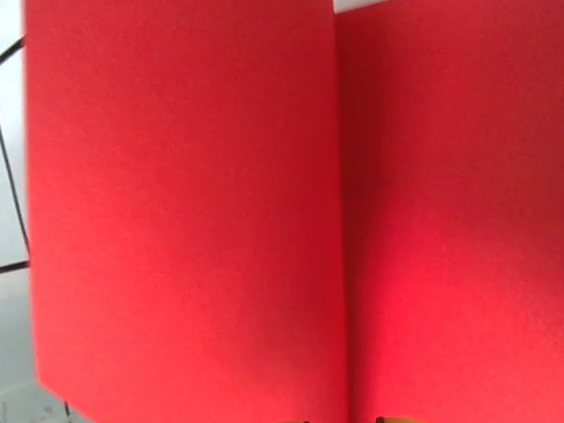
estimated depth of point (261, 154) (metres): 0.12
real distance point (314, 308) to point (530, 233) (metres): 0.06
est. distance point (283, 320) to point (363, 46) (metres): 0.07
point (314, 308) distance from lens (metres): 0.13
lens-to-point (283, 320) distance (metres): 0.13
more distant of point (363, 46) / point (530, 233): point (363, 46)
